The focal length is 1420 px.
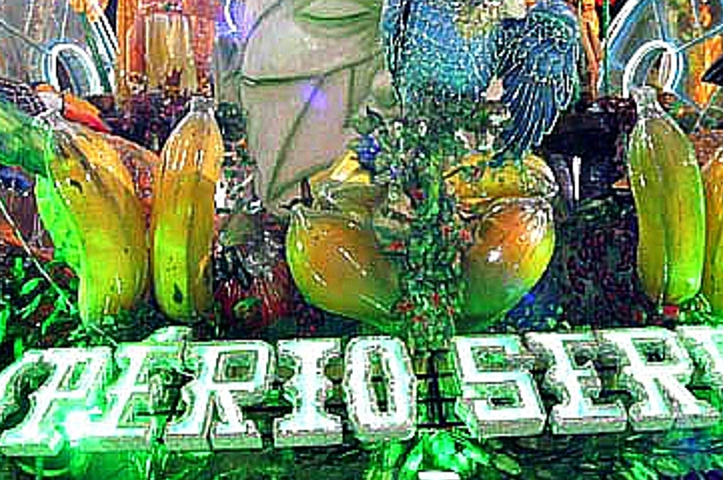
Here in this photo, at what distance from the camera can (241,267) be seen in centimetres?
944

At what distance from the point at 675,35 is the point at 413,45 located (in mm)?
6440

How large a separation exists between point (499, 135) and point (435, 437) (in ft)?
6.51

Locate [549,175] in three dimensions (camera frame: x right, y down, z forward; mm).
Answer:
(1332, -460, 9965)

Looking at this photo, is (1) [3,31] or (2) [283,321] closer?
(2) [283,321]

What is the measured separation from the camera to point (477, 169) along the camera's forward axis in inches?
344

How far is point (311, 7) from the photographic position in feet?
33.7

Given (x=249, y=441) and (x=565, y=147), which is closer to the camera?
(x=249, y=441)

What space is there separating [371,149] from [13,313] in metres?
2.74

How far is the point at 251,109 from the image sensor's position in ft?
34.5

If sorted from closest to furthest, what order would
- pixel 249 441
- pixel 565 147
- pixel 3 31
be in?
pixel 249 441
pixel 565 147
pixel 3 31

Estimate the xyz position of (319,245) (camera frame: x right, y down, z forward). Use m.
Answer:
(-0.25, 0.03, 8.43)

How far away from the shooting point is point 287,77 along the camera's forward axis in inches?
405

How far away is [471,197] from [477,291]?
0.71 m

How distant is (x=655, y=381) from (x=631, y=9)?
689 centimetres

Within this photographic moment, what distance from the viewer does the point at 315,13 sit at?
10.2 m

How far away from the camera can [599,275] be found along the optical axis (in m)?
9.49

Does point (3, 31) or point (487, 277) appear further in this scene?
point (3, 31)

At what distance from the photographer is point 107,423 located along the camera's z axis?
7.97m

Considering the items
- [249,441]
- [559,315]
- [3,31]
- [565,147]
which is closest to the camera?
[249,441]

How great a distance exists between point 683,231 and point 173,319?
3228 millimetres

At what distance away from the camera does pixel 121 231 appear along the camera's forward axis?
869cm

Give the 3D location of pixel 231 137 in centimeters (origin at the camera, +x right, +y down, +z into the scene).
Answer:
(-97, -77, 1053)
